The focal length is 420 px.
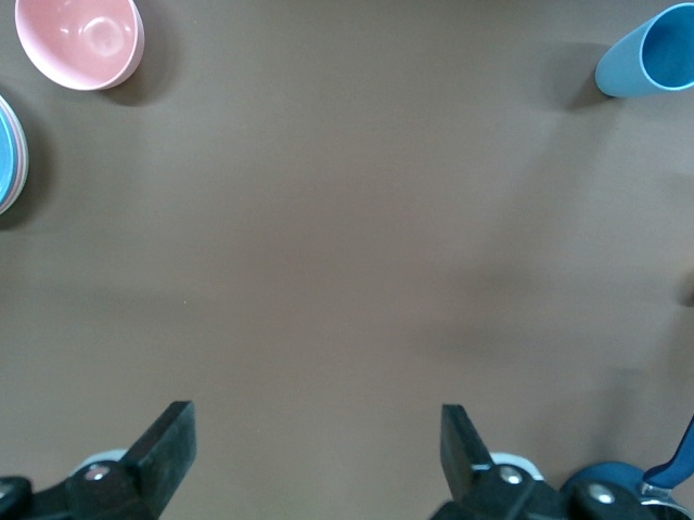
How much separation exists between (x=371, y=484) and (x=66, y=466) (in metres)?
0.47

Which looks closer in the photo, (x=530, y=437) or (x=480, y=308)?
(x=480, y=308)

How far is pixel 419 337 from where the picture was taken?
0.58 metres

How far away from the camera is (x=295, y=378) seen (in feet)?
1.96

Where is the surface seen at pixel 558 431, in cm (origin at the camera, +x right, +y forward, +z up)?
(30.4, 60.4, -24.7)

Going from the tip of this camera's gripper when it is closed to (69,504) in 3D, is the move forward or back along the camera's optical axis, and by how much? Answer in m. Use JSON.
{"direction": "back", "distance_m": 0.069}

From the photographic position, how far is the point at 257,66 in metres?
0.52

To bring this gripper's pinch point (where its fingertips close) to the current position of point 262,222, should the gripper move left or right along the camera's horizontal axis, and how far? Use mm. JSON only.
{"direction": "left", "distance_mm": 104}

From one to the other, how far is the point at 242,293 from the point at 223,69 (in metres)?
0.29

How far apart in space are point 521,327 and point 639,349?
0.17m

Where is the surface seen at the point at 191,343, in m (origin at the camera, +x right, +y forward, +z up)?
(-0.224, 0.593, -0.117)

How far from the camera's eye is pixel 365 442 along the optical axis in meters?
0.62

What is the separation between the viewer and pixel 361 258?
1.839ft

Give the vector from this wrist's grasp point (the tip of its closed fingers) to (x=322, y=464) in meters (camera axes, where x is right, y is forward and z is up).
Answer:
(-0.030, 0.462, -0.244)

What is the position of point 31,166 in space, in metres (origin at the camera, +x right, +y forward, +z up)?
(-0.421, 0.550, 0.127)

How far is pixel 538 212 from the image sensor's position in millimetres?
542

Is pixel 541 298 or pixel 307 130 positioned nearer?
pixel 307 130

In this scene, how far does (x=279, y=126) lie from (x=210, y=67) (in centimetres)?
11.0

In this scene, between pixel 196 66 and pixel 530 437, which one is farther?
pixel 530 437

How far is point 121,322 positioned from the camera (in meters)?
0.59

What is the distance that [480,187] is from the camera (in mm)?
538

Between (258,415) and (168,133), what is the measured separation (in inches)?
16.12

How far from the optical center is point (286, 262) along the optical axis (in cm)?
56.4

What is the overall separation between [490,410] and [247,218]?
43.4 cm

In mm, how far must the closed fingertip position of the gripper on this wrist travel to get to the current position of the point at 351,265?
403
